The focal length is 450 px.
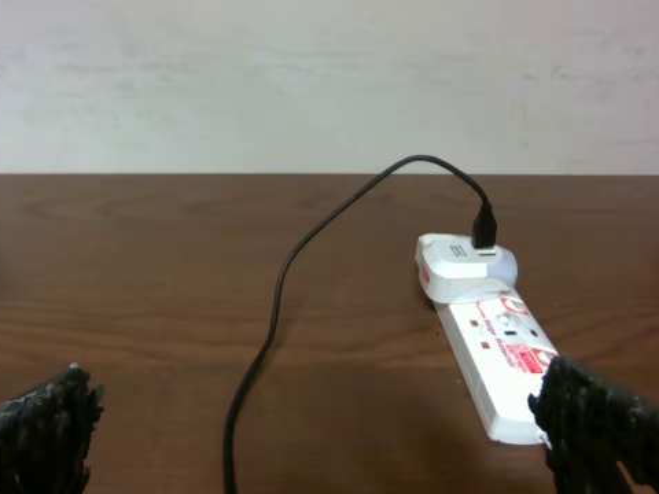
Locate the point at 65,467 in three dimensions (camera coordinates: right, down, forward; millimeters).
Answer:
(-52, 43, 83)

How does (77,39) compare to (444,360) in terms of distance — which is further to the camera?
(77,39)

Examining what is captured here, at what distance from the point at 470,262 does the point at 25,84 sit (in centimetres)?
57.1

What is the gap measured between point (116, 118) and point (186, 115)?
0.305 feet

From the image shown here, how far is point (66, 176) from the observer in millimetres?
596

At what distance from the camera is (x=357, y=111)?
57.5 cm

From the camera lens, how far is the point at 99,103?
21.77 inches

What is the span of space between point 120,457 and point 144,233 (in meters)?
0.266

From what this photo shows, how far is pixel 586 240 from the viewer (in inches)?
18.72

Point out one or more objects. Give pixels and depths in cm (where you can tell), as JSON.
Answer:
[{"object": "cable", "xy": [279, 280]}, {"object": "socket", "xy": [494, 358], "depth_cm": 29.7}]

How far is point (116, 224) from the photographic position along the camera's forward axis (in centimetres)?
48.4

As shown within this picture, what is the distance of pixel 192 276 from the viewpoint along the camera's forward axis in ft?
1.337

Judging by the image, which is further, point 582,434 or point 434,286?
point 434,286

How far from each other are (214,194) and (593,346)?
1.397ft

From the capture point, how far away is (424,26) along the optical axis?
0.526 meters

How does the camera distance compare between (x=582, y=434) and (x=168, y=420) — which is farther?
(x=168, y=420)

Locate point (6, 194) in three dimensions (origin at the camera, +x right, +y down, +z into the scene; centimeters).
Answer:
(-41.7, -6.8, 54.6)

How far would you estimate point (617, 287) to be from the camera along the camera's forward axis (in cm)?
41.0
